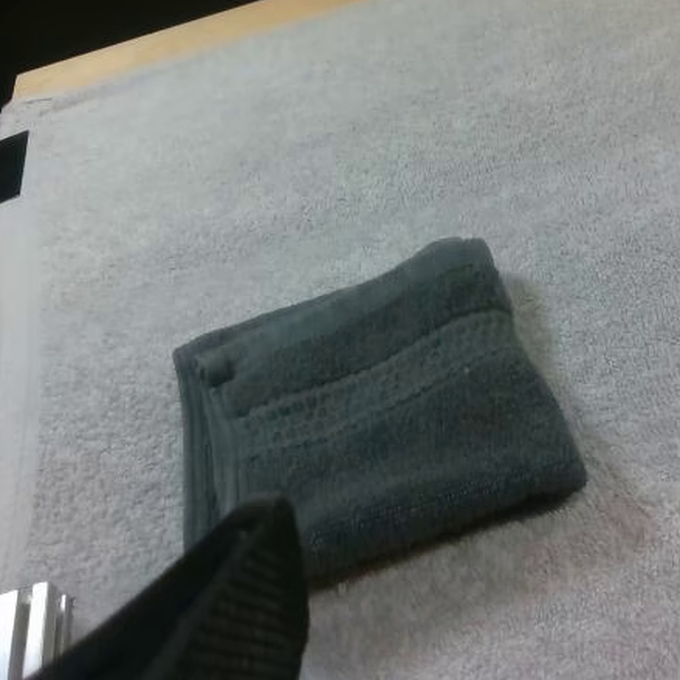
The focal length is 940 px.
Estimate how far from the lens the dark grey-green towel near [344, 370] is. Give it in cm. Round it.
37
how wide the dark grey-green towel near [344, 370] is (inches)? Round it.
5
